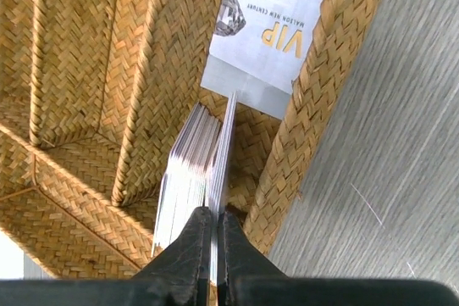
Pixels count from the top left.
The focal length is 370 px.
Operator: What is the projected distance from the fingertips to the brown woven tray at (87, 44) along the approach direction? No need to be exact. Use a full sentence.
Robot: Measured along the approach axis, the fingertips are short of the brown woven tray by 149 millimeters.
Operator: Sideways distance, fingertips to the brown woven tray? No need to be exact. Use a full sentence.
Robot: Seen from the wrist camera, the brown woven tray is offset from the fingertips by 91 millimeters left.
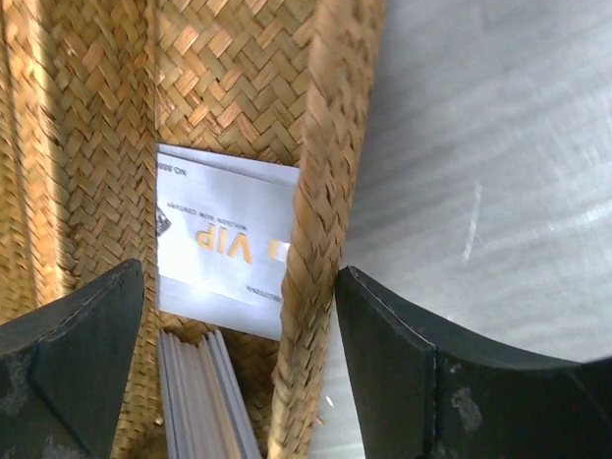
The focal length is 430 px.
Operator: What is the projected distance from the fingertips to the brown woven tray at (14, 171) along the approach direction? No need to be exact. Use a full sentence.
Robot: Measured along the approach axis, the fingertips are short of the brown woven tray by 60 millimeters.
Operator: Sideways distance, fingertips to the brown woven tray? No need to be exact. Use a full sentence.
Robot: Seen from the wrist camera, the brown woven tray is offset from the fingertips by 104 millimeters left.
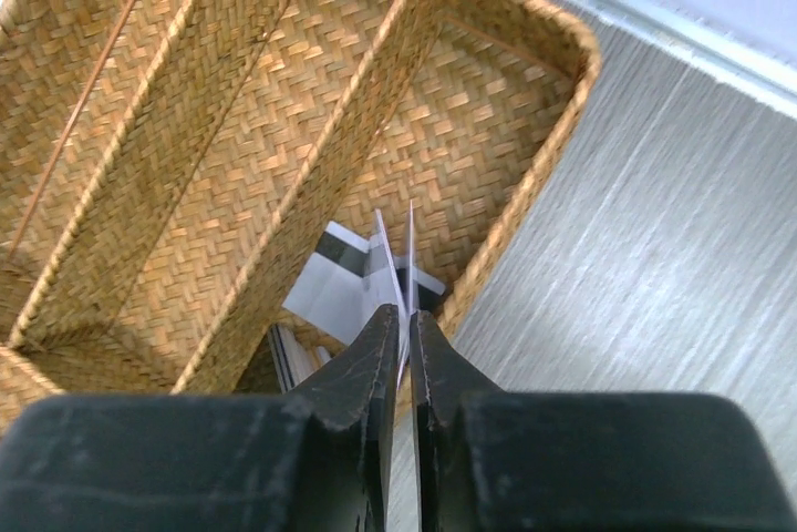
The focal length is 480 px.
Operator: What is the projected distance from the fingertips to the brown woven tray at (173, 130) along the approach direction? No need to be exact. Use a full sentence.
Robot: Measured along the approach axis, the fingertips are short of the brown woven tray at (173, 130) by 122 millimeters.
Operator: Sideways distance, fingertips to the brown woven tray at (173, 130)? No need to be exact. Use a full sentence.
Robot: Seen from the wrist camera, the brown woven tray at (173, 130) is offset from the fingertips by 117 millimeters left.
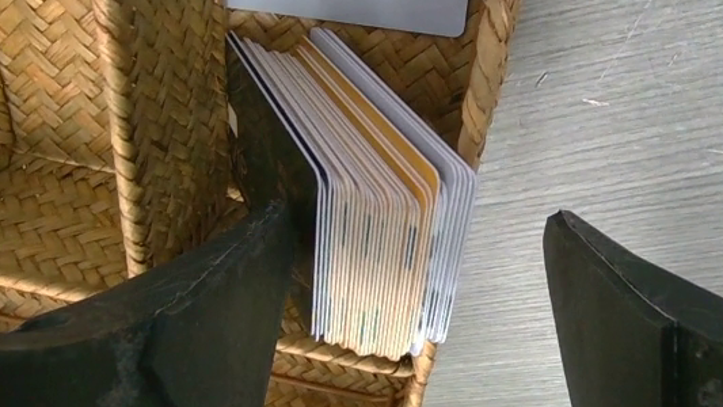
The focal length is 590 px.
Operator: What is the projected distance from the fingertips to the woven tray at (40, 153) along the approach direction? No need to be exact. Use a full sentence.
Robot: Measured along the approach axis, the fingertips are short of the woven tray at (40, 153) by 57 millimeters.
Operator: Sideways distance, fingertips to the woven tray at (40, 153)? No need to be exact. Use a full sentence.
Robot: Seen from the wrist camera, the woven tray at (40, 153) is offset from the fingertips by 146 millimeters left.
